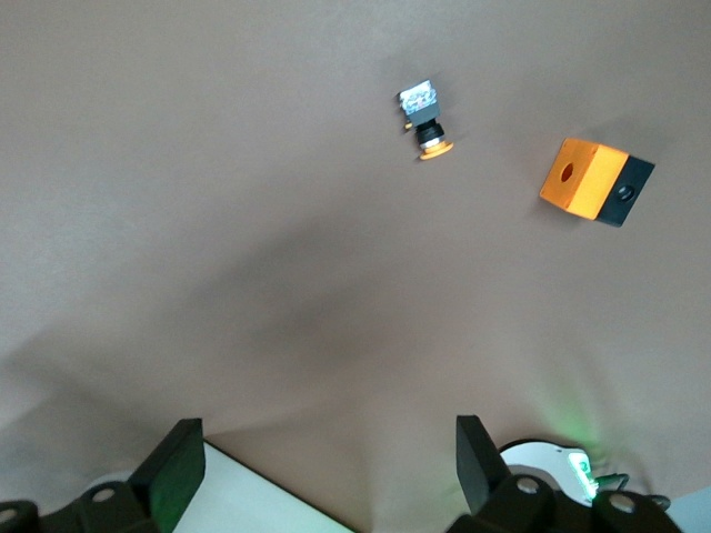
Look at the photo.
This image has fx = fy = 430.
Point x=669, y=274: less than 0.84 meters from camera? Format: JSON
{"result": true}
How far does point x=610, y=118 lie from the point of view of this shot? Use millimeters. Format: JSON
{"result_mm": 482}
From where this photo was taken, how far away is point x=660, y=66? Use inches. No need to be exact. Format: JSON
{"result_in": 18}
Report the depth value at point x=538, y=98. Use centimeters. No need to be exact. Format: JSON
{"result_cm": 47}
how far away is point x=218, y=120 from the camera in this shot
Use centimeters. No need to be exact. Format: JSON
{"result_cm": 48}
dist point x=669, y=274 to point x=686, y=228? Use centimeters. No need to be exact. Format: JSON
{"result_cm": 6}
